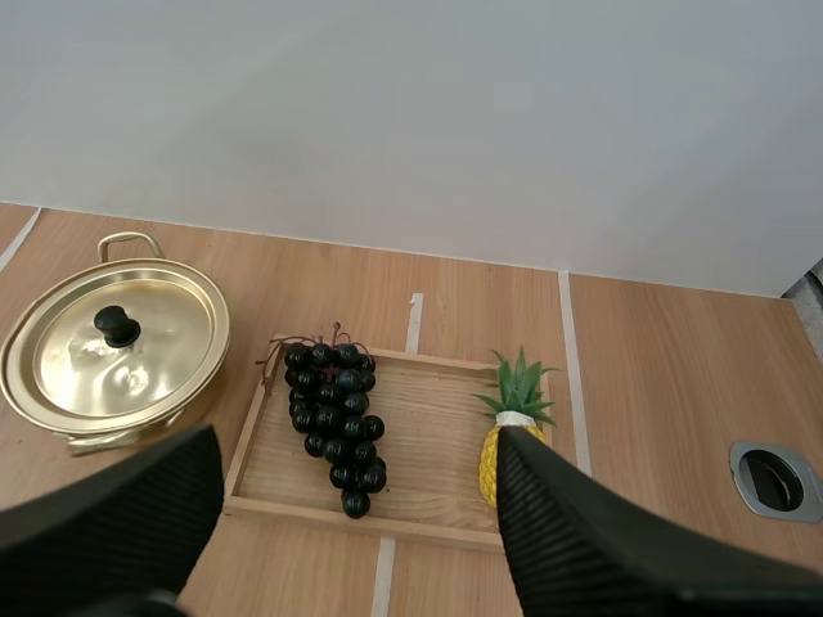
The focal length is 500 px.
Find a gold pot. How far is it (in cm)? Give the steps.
Pixel: (107, 356)
Endpoints: (56, 433), (182, 263)
Span in pixels = sqrt((182 - 56)^2 + (433 - 263)^2) = 212 px
Actual span: about 16.9 cm
Depth = focal length * actual span / span in pixels = 500 * 16.9 / 212 = 39.9 cm
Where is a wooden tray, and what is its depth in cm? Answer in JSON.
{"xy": [430, 501], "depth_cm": 40.4}
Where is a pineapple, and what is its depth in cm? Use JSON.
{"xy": [518, 408], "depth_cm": 40.1}
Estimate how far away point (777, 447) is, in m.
0.459
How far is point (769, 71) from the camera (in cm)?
37.5
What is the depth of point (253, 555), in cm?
37.9
